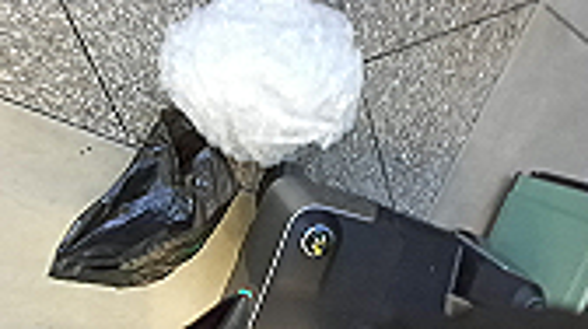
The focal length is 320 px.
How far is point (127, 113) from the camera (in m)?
0.649
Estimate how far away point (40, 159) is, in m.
0.646
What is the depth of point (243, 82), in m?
0.472
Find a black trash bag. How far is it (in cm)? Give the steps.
Position in the image: (145, 225)
Edge pixels: (110, 189), (189, 253)
Span in pixels = √((189 − 110)² + (253 − 189)²) = 102 px
Real span ≈ 16.9 cm
Distance = focal length × real span / span in pixels = 320 × 16.9 / 102 = 53.0 cm
